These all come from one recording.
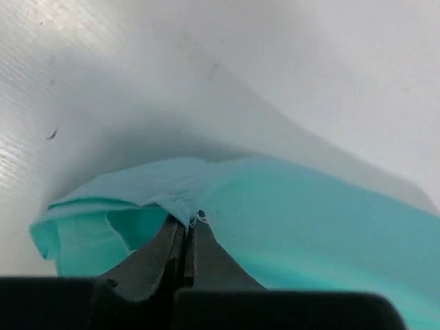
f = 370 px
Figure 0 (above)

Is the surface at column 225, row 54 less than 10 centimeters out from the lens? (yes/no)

No.

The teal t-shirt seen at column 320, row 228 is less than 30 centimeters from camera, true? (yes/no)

No.

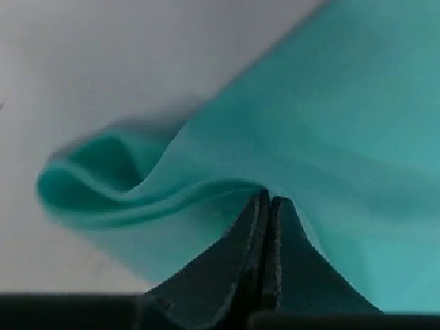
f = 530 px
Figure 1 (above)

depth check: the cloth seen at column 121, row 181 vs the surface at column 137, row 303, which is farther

The cloth seen at column 121, row 181.

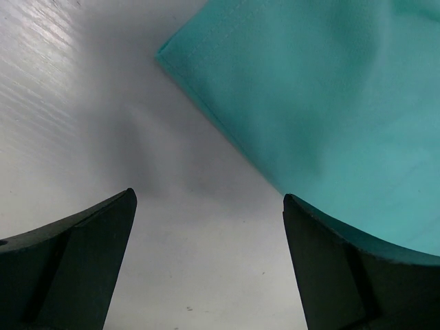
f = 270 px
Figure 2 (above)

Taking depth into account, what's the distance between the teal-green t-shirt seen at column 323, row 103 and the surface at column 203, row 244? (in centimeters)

~13.6 centimeters.

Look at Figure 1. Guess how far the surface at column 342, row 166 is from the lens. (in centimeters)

~20.4 centimeters.

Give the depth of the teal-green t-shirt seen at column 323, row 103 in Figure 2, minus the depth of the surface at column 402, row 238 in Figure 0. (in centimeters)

-28.8 centimeters.

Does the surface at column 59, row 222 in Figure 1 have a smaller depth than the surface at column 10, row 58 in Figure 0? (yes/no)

Yes.

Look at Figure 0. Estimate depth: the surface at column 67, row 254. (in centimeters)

~29.9 centimeters.

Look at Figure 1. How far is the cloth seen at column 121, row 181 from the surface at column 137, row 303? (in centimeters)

~15.1 centimeters.

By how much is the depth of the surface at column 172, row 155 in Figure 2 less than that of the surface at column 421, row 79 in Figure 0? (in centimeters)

26.2 centimeters.

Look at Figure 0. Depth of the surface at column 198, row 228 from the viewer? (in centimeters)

~11.7 centimeters.

